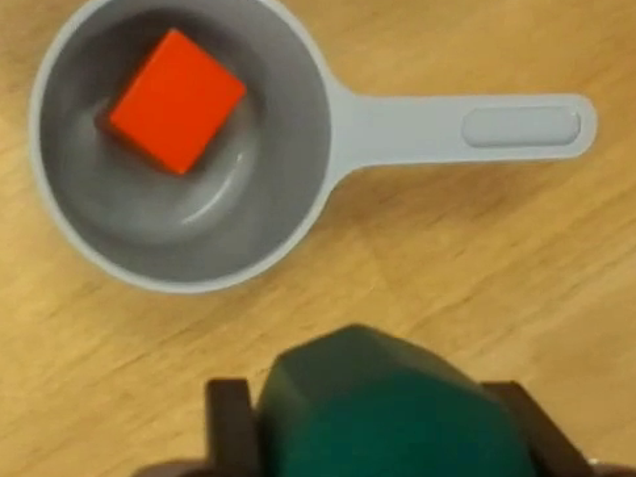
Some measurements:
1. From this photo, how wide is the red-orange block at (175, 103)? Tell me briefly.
Maybe 29 millimeters.
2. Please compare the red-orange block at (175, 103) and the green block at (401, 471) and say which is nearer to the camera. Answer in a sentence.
The green block is nearer.
